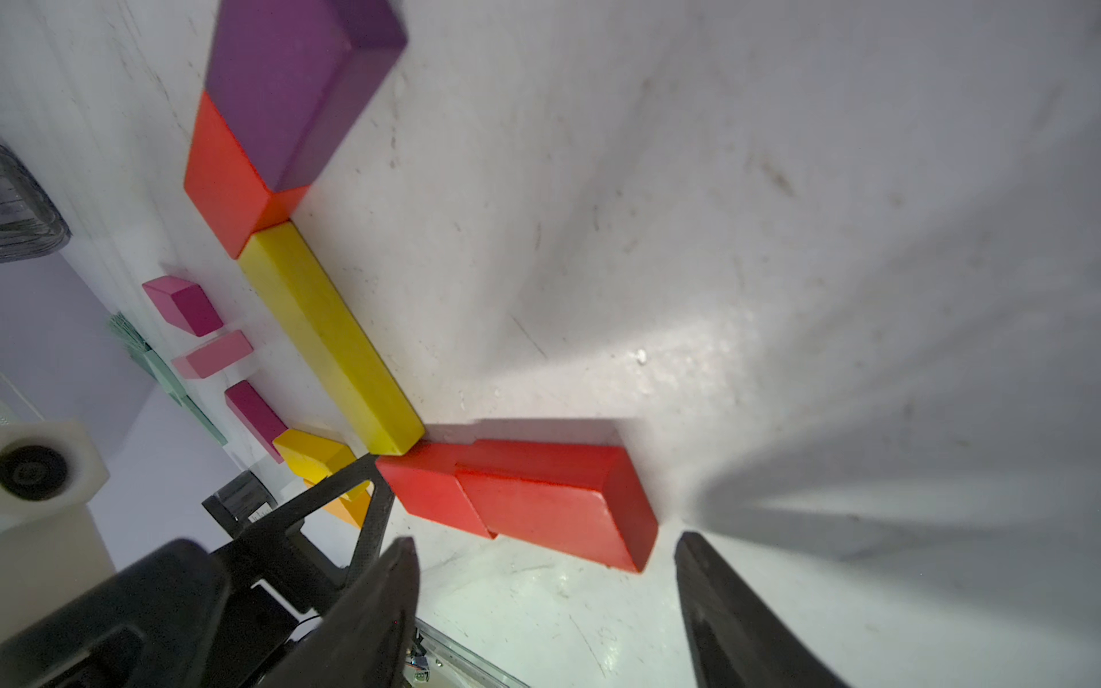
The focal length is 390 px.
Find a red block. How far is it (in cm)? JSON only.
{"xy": [559, 497], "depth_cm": 10.2}
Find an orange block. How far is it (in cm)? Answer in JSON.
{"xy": [238, 206], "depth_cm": 12.3}
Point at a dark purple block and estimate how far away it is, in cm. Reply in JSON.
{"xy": [304, 58], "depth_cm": 7.5}
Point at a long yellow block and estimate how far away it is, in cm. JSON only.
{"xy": [280, 266], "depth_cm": 13.3}
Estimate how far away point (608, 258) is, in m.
0.08
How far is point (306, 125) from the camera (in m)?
0.09
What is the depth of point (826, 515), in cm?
7.9
